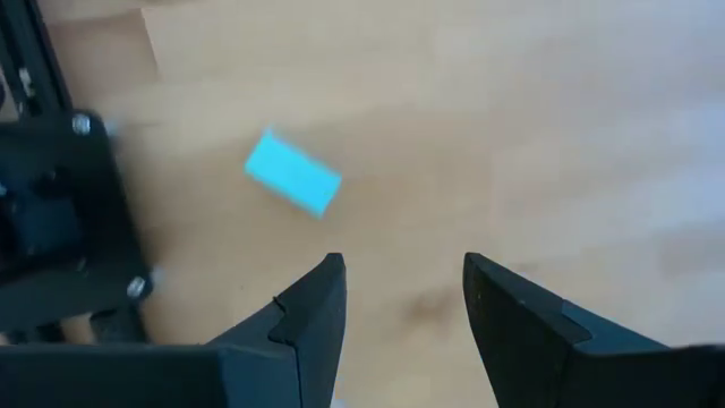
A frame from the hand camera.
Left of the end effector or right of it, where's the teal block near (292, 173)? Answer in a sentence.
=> Horizontally, the teal block near (292, 173) is offset from the gripper to the left.
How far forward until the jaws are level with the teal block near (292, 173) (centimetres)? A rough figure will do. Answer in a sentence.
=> Projected onto the approach axis, the distance from the fingertips to the teal block near (292, 173) comes to 15 centimetres.
